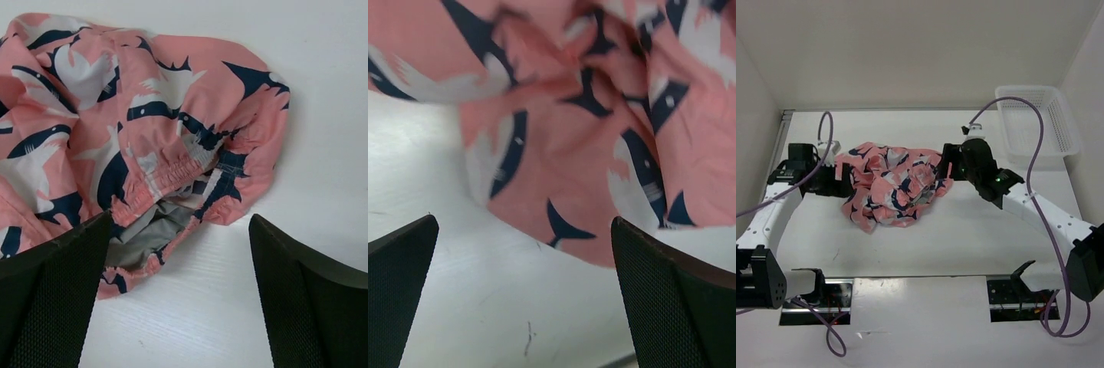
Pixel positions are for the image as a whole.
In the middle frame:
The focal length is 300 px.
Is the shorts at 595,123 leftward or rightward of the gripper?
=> right
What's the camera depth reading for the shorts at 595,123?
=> 22.4 cm
